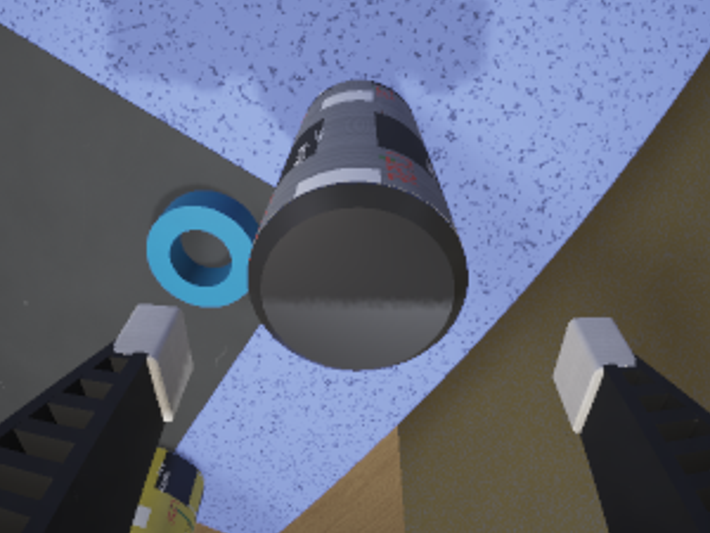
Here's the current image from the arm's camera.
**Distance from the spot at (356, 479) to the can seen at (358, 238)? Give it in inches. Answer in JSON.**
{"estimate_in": 69.6}

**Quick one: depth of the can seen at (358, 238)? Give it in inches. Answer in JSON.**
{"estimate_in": 4.5}

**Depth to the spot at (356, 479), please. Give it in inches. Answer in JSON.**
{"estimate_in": 67.7}

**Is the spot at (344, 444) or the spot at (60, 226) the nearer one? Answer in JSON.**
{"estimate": "spot at (60, 226)"}

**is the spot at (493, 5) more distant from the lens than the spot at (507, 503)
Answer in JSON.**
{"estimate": false}

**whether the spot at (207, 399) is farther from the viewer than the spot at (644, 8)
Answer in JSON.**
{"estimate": true}

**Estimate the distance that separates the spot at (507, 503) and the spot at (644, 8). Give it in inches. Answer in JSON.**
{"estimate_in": 15.7}

